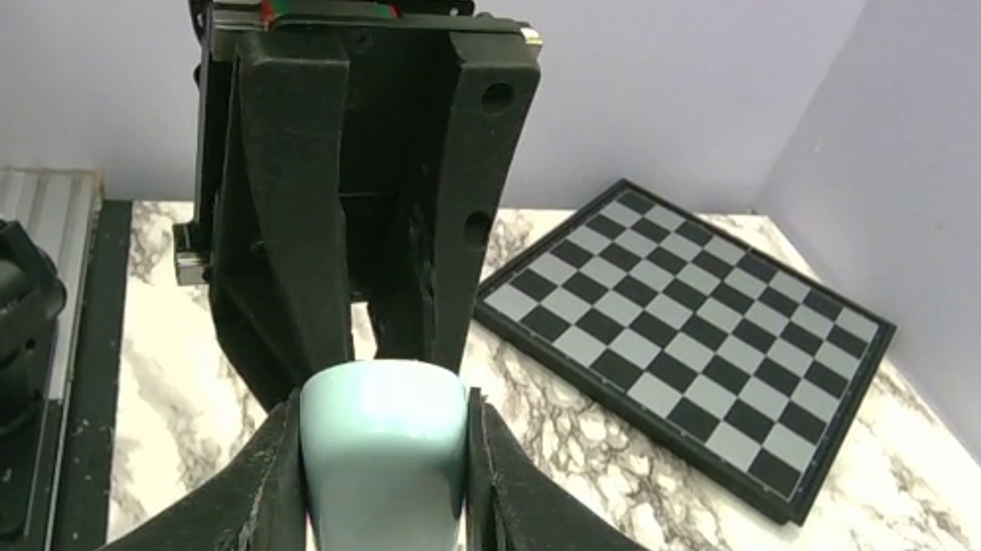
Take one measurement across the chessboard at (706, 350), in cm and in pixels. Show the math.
Actual span ≈ 31.7 cm
Edges: (525, 250), (848, 430)
Apparent span = √((848 − 525)² + (430 − 250)²) = 370 px
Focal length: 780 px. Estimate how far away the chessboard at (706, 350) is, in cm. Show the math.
Distance = focal length × actual span ÷ apparent span = 780 × 31.7 ÷ 370 = 66.8 cm
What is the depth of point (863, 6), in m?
0.785
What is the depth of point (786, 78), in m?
0.828
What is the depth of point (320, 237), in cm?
17.6
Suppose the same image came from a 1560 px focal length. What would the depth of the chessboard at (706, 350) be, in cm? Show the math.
Distance = focal length × actual span ÷ apparent span = 1560 × 31.7 ÷ 370 = 133.7 cm
